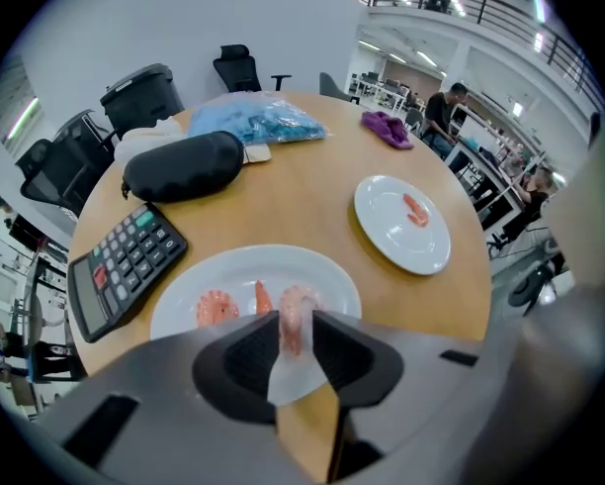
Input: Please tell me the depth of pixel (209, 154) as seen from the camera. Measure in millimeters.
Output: 123
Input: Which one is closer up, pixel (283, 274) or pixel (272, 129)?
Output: pixel (283, 274)
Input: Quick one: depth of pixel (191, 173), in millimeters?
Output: 125
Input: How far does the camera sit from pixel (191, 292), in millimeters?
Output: 105
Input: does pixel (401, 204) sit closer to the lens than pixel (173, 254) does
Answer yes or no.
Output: no
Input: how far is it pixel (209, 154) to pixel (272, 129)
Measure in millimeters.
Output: 136
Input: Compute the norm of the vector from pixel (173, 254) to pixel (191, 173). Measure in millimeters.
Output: 86
